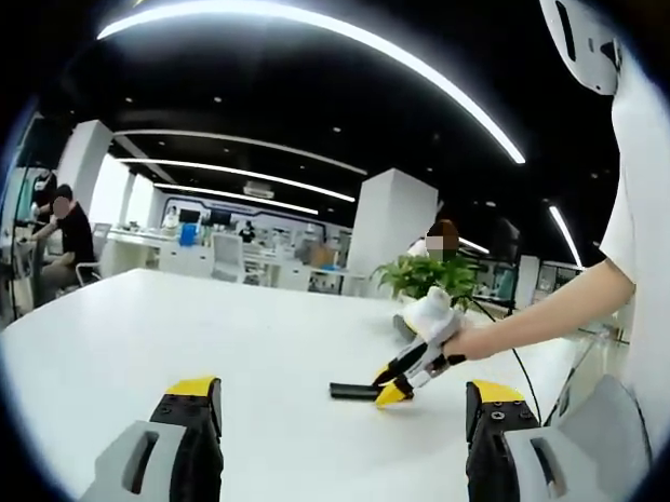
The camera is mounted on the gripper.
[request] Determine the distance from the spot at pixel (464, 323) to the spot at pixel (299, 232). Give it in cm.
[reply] Roughly 487 cm
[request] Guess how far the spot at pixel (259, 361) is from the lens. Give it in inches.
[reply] Roughly 15 in
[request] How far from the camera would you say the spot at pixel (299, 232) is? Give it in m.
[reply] Roughly 5.04 m
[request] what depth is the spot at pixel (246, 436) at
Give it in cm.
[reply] Roughly 19 cm
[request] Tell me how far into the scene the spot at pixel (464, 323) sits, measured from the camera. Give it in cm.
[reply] Roughly 29 cm
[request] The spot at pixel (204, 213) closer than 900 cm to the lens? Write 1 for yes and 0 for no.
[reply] 1
